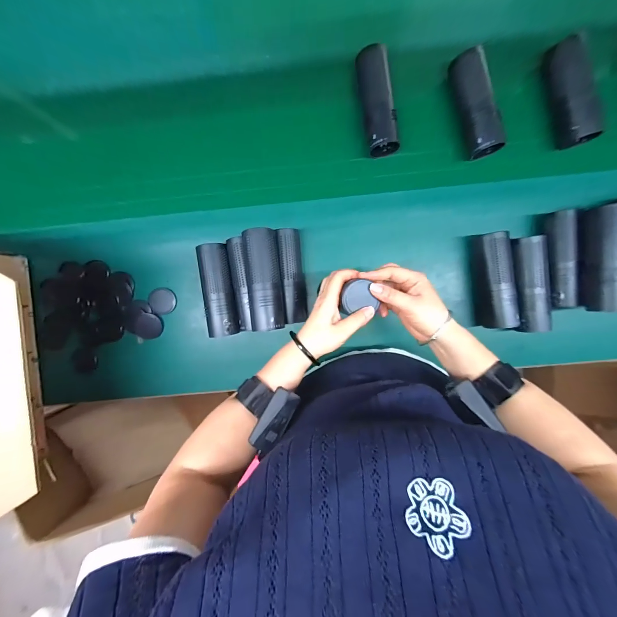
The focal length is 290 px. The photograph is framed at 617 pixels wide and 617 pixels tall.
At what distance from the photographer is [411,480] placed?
181 mm

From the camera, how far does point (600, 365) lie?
0.897m

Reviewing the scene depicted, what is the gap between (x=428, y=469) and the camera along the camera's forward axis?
0.603 feet

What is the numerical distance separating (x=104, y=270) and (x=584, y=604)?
2.294 feet

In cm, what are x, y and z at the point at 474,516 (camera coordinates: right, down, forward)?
(9.5, 12.0, 16.5)

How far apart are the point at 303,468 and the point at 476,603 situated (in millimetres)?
105

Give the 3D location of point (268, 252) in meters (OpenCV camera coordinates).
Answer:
(-0.064, -0.090, 0.461)

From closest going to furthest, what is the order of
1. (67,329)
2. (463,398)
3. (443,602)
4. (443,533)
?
(443,602), (443,533), (463,398), (67,329)

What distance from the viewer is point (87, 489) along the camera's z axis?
1.165 meters

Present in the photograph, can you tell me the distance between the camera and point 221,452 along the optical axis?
31.6cm

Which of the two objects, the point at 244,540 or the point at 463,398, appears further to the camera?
the point at 463,398

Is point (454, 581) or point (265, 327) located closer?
point (454, 581)

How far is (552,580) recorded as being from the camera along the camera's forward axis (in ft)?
0.464

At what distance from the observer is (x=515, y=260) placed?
50.9 centimetres

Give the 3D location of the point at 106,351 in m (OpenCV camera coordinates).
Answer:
(-0.396, 0.085, 0.561)

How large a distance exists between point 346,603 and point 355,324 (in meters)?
0.266

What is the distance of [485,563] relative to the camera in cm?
14.9

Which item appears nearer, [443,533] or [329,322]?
[443,533]

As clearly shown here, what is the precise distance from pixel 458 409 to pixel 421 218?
1.304 feet

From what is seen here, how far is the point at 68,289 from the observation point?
1.773ft

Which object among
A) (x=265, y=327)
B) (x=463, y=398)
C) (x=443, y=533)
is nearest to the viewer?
(x=443, y=533)

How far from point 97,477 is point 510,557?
1.526m

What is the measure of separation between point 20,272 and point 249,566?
0.673 meters
